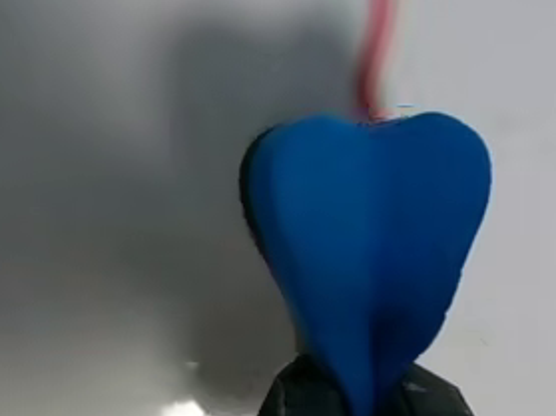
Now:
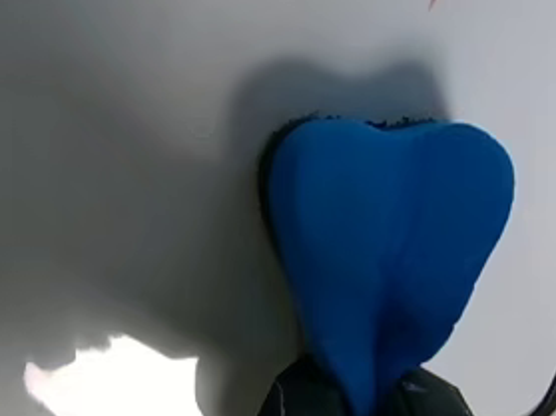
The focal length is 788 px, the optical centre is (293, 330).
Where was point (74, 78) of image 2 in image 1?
[131, 318]
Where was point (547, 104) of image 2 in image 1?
[512, 269]
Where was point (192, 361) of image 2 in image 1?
out of view
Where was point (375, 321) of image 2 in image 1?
moved
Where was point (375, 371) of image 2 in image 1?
on the gripper
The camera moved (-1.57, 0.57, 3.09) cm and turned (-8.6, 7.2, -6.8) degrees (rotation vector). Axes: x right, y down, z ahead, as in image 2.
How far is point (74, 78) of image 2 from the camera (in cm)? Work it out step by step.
Same point in image 1: (131, 318)
Lens distortion: small
With the camera's turn undone = (131, 318) rotated by (8.6, -7.2, 6.8) degrees = (31, 170)
Shift in y = 170 − 78 = 92 px
Pixels from centre = 170 − 330 = -160 px
Depth = (focal length × move down − pixels from centre × move ahead) ÷ shift = (788 × 0.57 − (-160) × 3.09) ÷ 92 = (449.16 − (-494.4)) ÷ 92 = 943.56 ÷ 92 = 10.3 cm
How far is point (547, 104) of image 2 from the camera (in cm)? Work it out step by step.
Same point in image 1: (512, 269)
Lens distortion: small
With the camera's turn undone = (512, 269) rotated by (8.6, -7.2, 6.8) degrees = (424, 172)
Shift in x = 424 − 547 = -123 px
Pixels from centre = 424 − 293 = 131 px
Depth = (focal length × move right − pixels from centre × move ahead) ÷ shift = (788 × (-1.57) − 131 × 3.09) ÷ (-123) = (-1237.16 − 404.79) ÷ (-123) = -1641.95 ÷ (-123) = 13.3 cm
